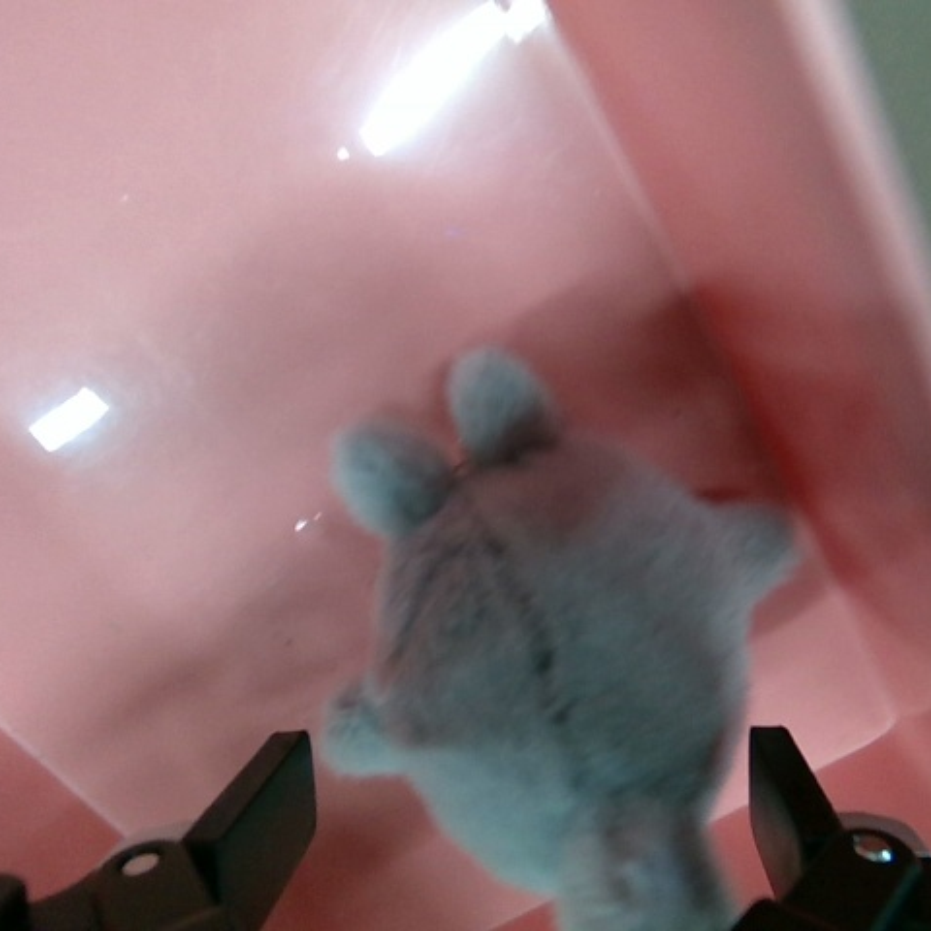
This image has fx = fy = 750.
What is the two-direction offset between the gripper axis and the small grey plush toy seen at <551, 689>?
5 mm to the right, 20 mm up.
